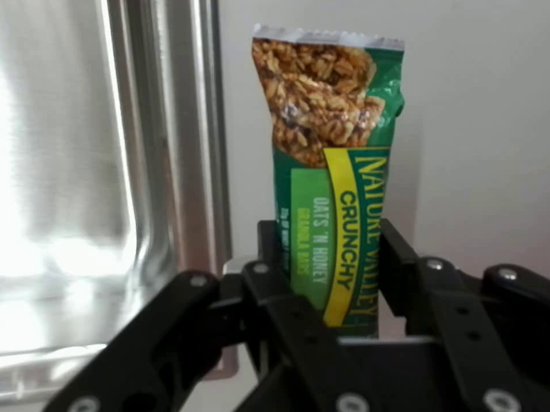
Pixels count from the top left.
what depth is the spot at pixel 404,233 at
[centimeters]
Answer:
The range from the camera to the spot at pixel 404,233 is 28.4 cm.
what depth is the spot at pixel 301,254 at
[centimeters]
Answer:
The range from the camera to the spot at pixel 301,254 is 14.4 cm.
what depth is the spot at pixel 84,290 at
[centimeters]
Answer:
The range from the camera to the spot at pixel 84,290 is 26.8 cm.
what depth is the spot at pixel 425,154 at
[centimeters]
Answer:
The range from the camera to the spot at pixel 425,154 is 26.8 cm.
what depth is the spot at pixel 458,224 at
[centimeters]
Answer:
The range from the camera to the spot at pixel 458,224 is 29.0 cm.
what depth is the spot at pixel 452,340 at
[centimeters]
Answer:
The range from the camera to the spot at pixel 452,340 is 8.8 cm.
